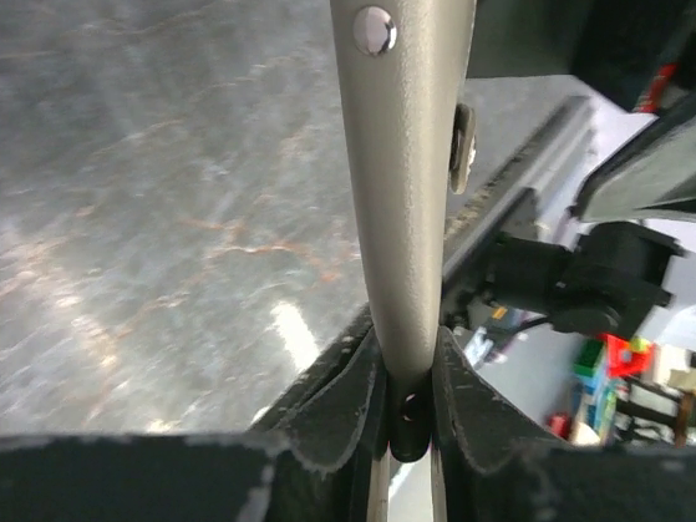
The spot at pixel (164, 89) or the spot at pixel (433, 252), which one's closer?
the spot at pixel (433, 252)
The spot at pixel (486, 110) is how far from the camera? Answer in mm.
438 millimeters
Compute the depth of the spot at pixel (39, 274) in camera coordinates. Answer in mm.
207 millimeters
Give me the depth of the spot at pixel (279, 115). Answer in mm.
277 millimeters
